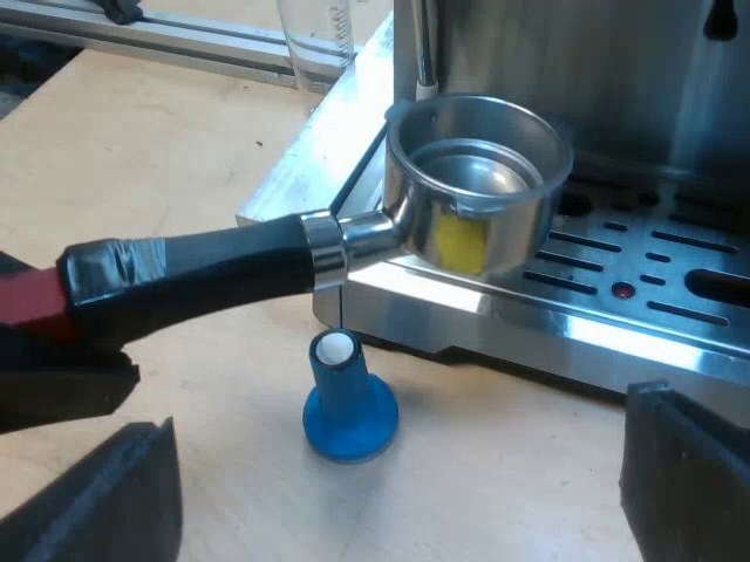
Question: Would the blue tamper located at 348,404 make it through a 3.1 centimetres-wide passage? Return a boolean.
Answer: false

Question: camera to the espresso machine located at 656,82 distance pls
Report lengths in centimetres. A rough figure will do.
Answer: 37

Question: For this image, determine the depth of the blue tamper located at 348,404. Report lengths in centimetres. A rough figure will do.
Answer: 35

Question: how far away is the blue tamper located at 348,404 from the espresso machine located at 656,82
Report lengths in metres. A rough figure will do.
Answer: 0.23

